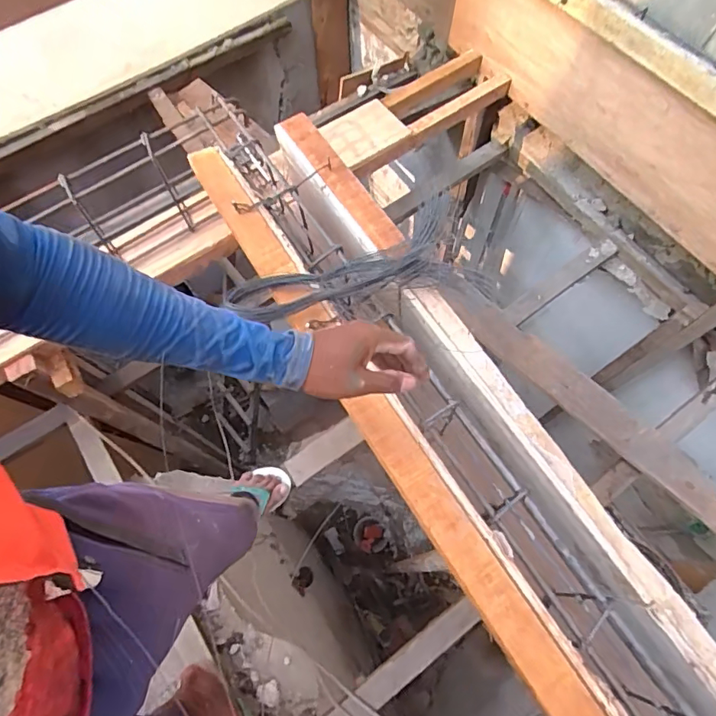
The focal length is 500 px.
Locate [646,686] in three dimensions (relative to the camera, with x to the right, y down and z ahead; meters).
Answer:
(0.418, 0.473, 0.757)

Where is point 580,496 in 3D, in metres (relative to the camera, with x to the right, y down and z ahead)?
(0.289, 0.177, 0.661)

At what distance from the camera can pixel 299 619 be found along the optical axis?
78.50 inches

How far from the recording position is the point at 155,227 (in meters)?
1.104

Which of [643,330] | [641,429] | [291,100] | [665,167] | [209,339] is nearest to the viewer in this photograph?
[209,339]

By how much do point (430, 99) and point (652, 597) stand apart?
3.973ft

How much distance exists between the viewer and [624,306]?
5.302ft

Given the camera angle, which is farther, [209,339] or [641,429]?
[641,429]

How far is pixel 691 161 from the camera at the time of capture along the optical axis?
41.64 inches

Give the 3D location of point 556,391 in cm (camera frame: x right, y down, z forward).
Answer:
(54.1, 8.6, 136.3)

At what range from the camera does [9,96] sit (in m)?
0.989

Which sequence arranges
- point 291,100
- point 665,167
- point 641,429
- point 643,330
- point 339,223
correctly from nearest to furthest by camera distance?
point 339,223
point 665,167
point 641,429
point 643,330
point 291,100

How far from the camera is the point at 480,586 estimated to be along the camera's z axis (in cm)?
62.8

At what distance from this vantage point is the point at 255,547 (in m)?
1.274

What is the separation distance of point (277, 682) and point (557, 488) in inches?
34.60

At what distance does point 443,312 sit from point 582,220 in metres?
1.060

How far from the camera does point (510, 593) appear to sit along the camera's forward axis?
0.626 m

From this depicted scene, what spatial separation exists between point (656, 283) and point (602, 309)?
0.219 metres

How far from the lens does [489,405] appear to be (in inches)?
28.65

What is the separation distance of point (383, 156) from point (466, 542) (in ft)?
3.041

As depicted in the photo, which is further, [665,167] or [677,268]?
[677,268]

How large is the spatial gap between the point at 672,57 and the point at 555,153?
1.879ft
